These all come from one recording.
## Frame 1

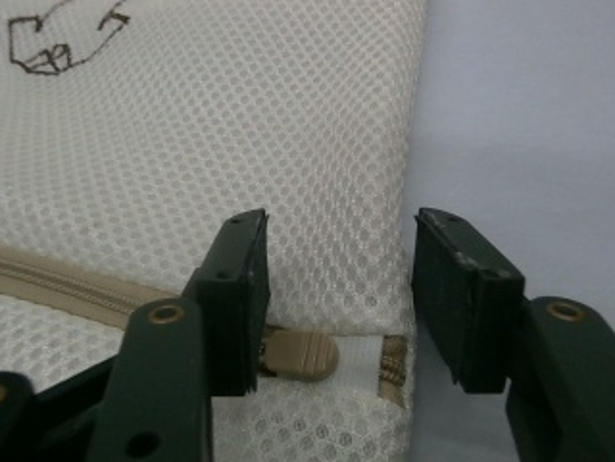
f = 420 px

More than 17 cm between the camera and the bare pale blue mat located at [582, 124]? No
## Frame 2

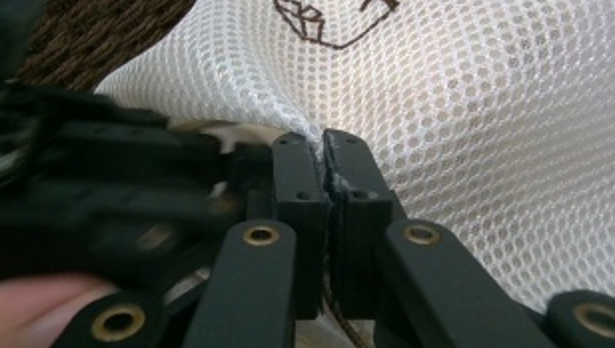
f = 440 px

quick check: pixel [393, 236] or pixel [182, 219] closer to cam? It looks like pixel [393, 236] is nearer.
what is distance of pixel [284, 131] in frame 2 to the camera Estimated at 12.1 cm.
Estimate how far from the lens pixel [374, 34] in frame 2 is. The depth is 15.2 cm.
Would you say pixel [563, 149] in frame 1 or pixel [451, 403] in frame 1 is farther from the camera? Pixel [563, 149] in frame 1 is the farther one.
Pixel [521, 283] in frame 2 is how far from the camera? It's roughly 12.8 cm from the lens.
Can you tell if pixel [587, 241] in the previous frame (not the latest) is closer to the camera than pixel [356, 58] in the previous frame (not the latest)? Yes
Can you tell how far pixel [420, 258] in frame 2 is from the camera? Estimated at 6.8 cm.
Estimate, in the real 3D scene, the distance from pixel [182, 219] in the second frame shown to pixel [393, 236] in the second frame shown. My estimate is 5.5 cm.
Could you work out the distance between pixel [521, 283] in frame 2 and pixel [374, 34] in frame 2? I'd say 9.2 cm.
